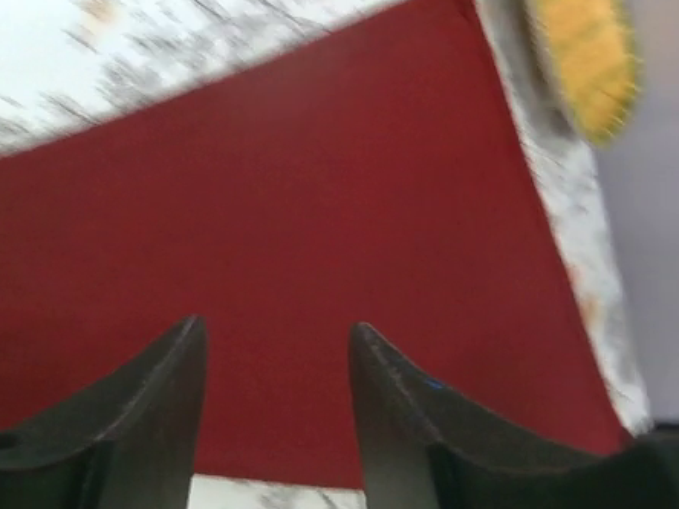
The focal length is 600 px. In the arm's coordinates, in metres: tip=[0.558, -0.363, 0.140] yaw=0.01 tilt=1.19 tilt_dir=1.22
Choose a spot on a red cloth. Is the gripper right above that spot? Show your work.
Red cloth: pixel (341, 185)
Going straight down, the gripper lands at: (87, 344)
Gap right in the image ≈ 0.134 m
Gap up in the image ≈ 0.090 m
Image right, in the arm's axes = (cos(yaw), sin(yaw)) = (cos(0.01), sin(0.01)) = (1.000, 0.010)
Image up, in the arm's axes = (-sin(yaw), cos(yaw)) = (-0.010, 1.000)
Move = gap right × image right + gap up × image up = 0.134 × (1.000, 0.010) + 0.090 × (-0.010, 1.000) = (0.133, 0.091) m
Goal = tip + move = (0.558, -0.363) + (0.133, 0.091) = (0.691, -0.272) m
Distance to move = √(0.133² + 0.091²) = 0.161 m
Lined up (within 0.02 m)? 0.161 ≥ 0.02, so no
